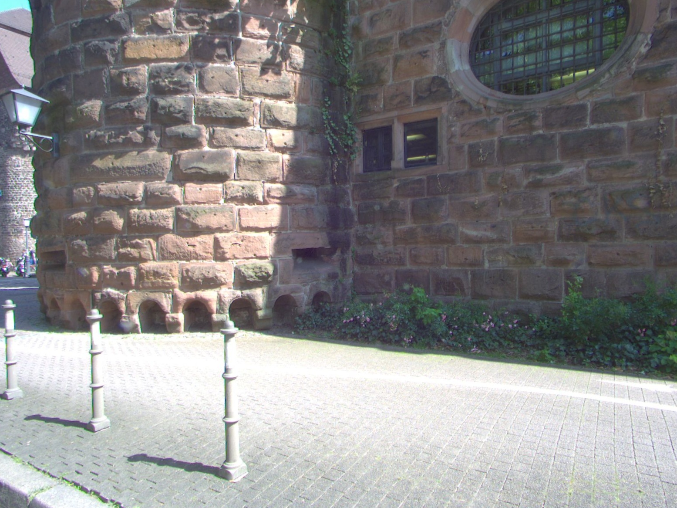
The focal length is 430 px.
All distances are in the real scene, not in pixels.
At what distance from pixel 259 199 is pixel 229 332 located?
2.14 m

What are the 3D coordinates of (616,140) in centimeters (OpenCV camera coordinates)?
(385, -151, 591)

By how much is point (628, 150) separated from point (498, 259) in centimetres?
223

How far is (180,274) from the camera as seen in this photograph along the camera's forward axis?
6782mm

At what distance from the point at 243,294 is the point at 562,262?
16.2 ft

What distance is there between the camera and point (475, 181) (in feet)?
22.7

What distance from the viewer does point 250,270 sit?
6944 millimetres

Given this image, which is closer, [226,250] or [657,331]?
[657,331]

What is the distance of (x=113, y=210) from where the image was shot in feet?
22.4

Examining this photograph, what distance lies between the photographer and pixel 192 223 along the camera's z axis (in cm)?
673

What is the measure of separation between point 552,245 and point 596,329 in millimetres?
1303

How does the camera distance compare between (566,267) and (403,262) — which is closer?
(566,267)

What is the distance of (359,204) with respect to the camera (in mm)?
8038

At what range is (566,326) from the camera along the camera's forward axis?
6.25 metres

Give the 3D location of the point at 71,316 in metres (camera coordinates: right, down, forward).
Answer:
(-4.56, 1.03, 7.34)

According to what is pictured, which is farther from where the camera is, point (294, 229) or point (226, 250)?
point (294, 229)

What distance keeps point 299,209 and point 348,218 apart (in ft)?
3.52

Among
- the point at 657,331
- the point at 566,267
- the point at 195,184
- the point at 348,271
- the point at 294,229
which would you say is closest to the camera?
the point at 657,331

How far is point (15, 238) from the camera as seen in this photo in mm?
35253

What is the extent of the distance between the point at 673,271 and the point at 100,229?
840 centimetres

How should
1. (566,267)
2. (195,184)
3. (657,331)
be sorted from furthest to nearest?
(195,184) > (566,267) > (657,331)

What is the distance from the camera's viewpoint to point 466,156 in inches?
276

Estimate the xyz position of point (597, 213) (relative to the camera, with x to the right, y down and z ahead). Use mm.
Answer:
(3692, -551, 6062)
